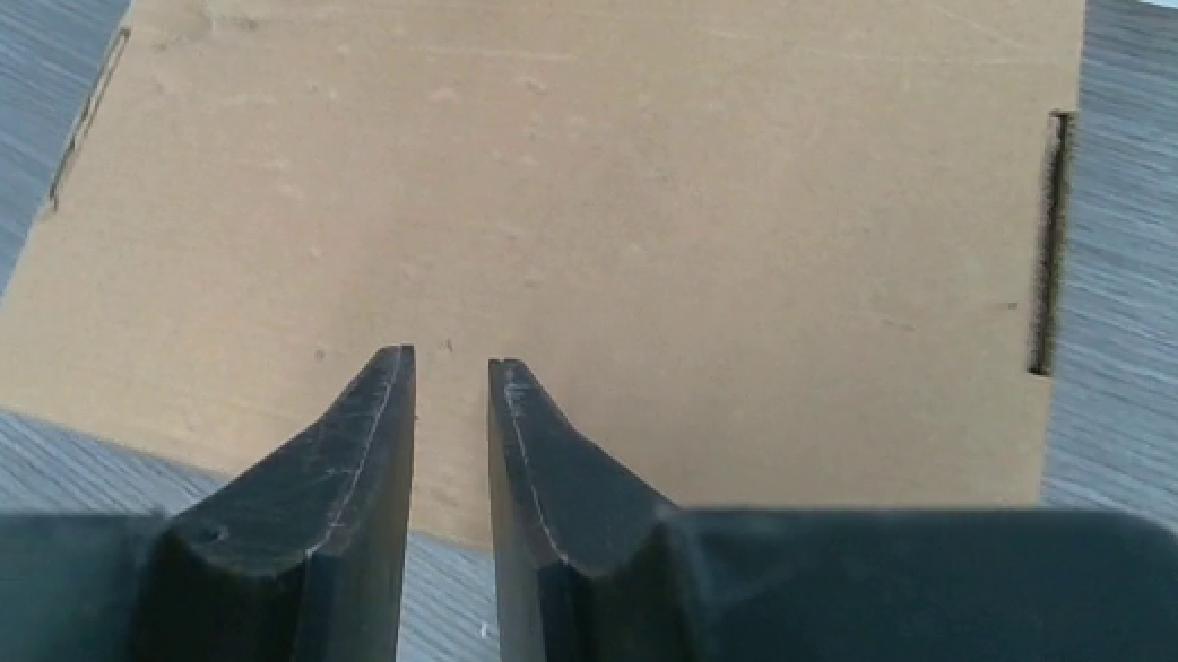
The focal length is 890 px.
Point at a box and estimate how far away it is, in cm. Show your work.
Location: (697, 136)
Endpoints: (55, 180), (1063, 214)
Span in pixels = sqrt((1063 - 55)**2 + (214 - 180)**2) = 1009 px
Physical span ~ 25.8 cm
Distance = focal length * physical span / span in pixels = 890 * 25.8 / 1009 = 22.8 cm
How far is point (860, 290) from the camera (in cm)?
19.0
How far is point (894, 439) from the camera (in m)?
0.178
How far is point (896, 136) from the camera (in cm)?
19.9
